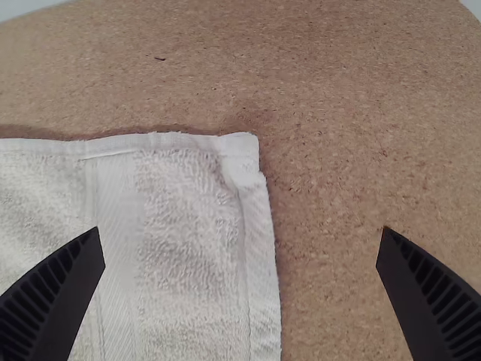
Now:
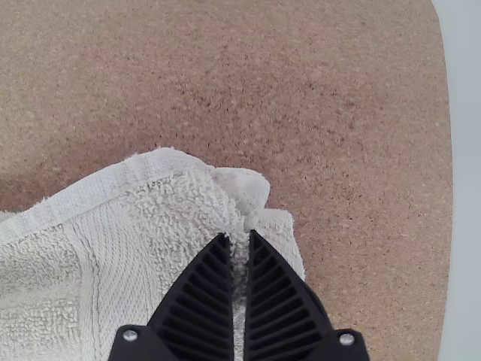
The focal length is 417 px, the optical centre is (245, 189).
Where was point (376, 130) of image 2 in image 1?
[446, 185]
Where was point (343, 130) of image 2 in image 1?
[417, 192]
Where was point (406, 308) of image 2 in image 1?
hidden
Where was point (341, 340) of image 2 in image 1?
out of view
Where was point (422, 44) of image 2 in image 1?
out of view
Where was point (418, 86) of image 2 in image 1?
out of view
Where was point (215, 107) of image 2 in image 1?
[296, 189]
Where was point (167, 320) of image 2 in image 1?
on the gripper
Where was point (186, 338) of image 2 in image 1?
on the gripper
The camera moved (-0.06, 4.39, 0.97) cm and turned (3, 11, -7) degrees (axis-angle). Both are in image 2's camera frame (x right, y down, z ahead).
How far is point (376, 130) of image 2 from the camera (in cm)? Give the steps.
Match in image 1: (446, 185)
Lens distortion: too large to triangulate
Depth by eye ≈ 17.8 cm
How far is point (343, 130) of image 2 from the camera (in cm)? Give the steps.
Match in image 1: (417, 192)
Lens distortion: too large to triangulate
Depth by eye ≈ 17.6 cm
